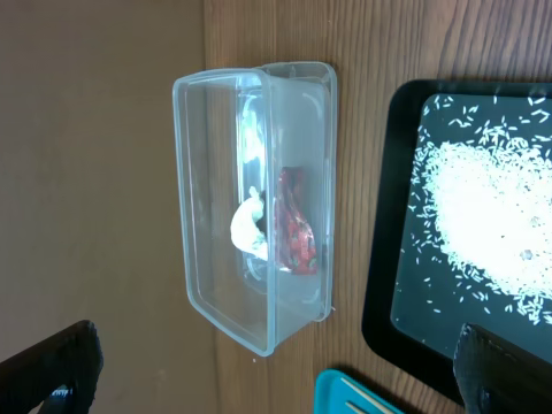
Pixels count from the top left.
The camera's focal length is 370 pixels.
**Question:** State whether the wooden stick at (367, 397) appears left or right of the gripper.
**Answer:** right

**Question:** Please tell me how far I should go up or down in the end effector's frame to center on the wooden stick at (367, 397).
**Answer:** down by 32.9 centimetres

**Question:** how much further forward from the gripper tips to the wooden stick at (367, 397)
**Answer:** 24.3 centimetres

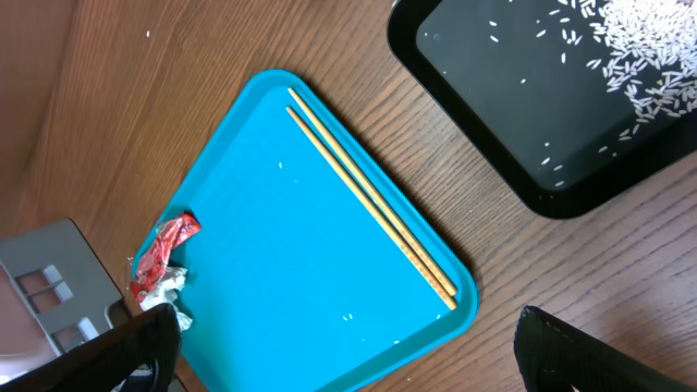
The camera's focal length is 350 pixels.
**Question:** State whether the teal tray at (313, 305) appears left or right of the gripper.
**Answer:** left

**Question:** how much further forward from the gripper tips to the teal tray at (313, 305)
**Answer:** 23.4 centimetres

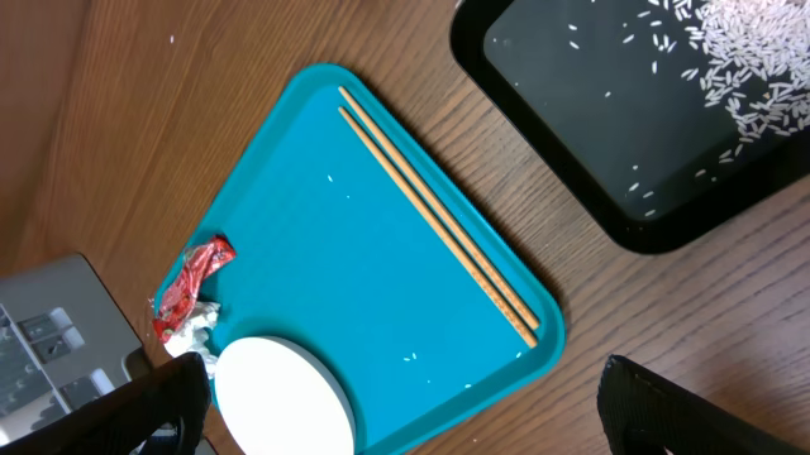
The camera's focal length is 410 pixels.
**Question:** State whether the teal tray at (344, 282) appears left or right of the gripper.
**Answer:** left

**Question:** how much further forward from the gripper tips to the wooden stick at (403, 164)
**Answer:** 24.1 centimetres

